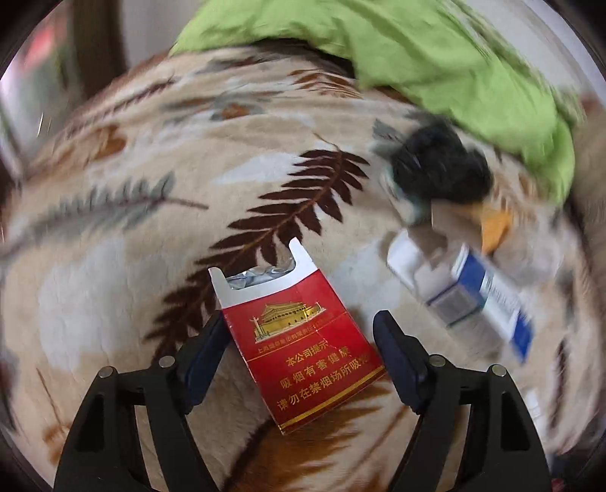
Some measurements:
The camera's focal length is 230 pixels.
[INFO] the leaf-patterned blanket @ (x=114, y=265) depth: 11.6 centimetres
[INFO] the red cigarette pack @ (x=303, y=348) depth: 10.2 centimetres
[INFO] the spot at pixel (x=292, y=189) depth: 17.1 centimetres
[INFO] the spot at pixel (x=356, y=243) depth: 15.7 centimetres
[INFO] the spot at pixel (x=408, y=70) depth: 28.2 centimetres
